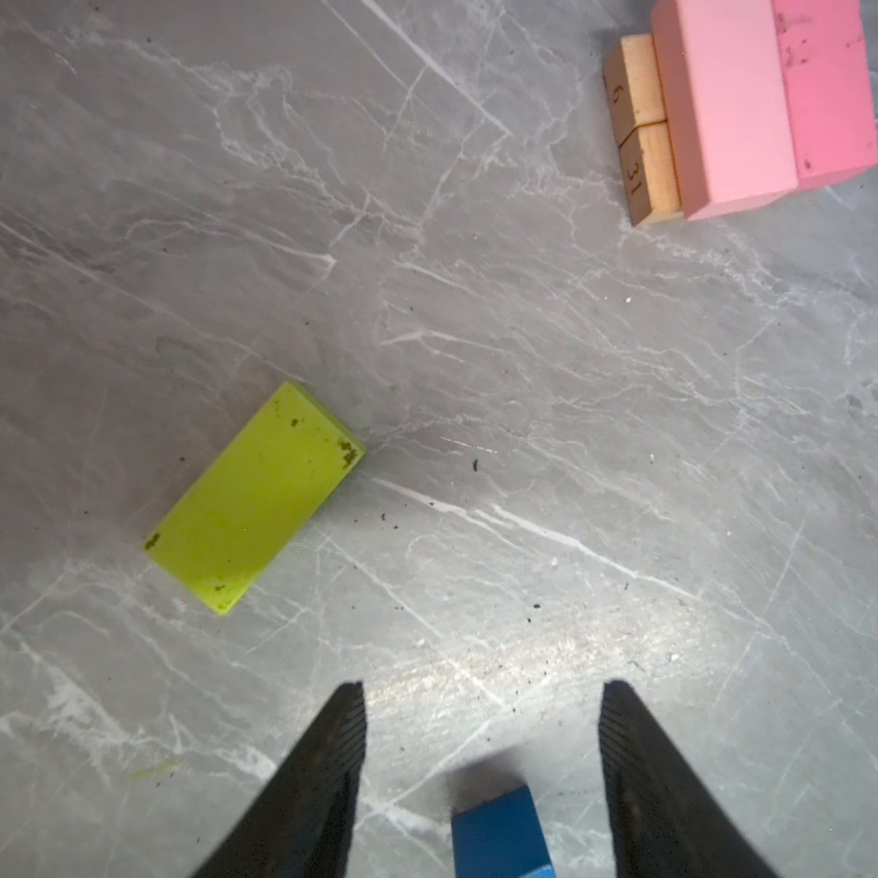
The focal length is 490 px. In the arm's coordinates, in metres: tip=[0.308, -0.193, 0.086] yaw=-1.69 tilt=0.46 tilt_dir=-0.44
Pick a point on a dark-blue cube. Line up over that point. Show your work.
Dark-blue cube: pixel (499, 843)
Spot straight below the gripper: (445, 584)
Gap right in the picture ≈ 0.016 m
Gap up in the picture ≈ -0.076 m
Picture right, in the arm's axes = (cos(yaw), sin(yaw)) = (cos(-1.69), sin(-1.69)) = (-0.119, -0.993)
Picture up, in the arm's axes = (-sin(yaw), cos(yaw)) = (0.993, -0.119)
Move = gap right * picture right + gap up * picture up = 0.016 * (-0.119, -0.993) + (-0.076) * (0.993, -0.119) = (-0.077, -0.007) m
Goal = tip + move = (0.308, -0.193) + (-0.077, -0.007) = (0.231, -0.200) m
Length of the move = sqrt((-0.077)^2 + (-0.007)^2) = 0.077 m
Lined up to begin with (within 0.02 m)? 0.077 >= 0.02, so no
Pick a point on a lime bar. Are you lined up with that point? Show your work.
Lime bar: pixel (294, 452)
Spot straight below the gripper: (445, 584)
Gap right in the picture ≈ -0.045 m
Gap up in the picture ≈ 0.044 m
Picture right, in the arm's axes = (cos(yaw), sin(yaw)) = (cos(-1.69), sin(-1.69)) = (-0.119, -0.993)
Picture up, in the arm's axes = (-sin(yaw), cos(yaw)) = (0.993, -0.119)
Move = gap right * picture right + gap up * picture up = -0.045 * (-0.119, -0.993) + 0.044 * (0.993, -0.119) = (0.049, 0.039) m
Goal = tip + move = (0.308, -0.193) + (0.049, 0.039) = (0.357, -0.154) m
Length of the move = sqrt(0.049^2 + 0.039^2) = 0.063 m
Lined up (within 0.02 m)? 0.063 >= 0.02, so no
